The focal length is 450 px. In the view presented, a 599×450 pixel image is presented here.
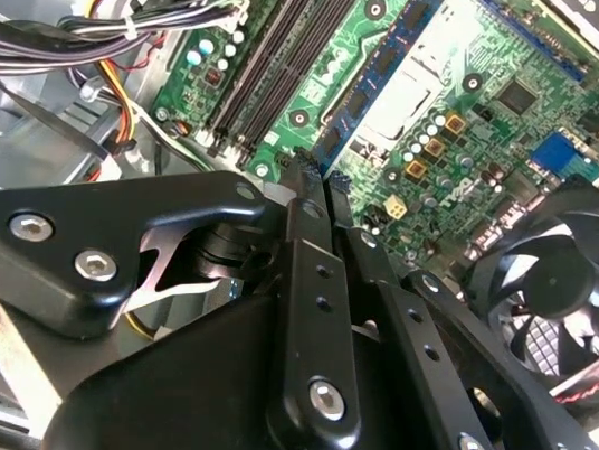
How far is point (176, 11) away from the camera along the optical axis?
0.184m

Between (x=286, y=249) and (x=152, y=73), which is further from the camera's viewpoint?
(x=152, y=73)

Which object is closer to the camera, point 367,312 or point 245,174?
point 367,312

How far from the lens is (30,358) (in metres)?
0.064

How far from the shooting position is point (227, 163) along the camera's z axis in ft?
0.970

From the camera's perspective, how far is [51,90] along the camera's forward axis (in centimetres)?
23.1

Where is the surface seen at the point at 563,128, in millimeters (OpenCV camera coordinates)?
(167, -61, 284)

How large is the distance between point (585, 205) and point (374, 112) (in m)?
0.122

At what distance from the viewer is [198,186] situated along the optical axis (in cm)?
10.4

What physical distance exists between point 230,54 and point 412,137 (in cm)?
12.4

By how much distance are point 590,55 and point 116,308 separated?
217mm

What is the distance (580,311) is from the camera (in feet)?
0.703

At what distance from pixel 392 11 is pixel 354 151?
0.084m

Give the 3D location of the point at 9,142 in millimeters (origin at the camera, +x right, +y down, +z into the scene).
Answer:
(-125, -35, 184)

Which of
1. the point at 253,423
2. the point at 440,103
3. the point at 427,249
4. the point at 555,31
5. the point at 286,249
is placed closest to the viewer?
the point at 253,423

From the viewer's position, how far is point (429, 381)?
0.076 metres

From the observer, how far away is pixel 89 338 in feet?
0.230

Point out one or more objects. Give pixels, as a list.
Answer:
- ram (387, 55)
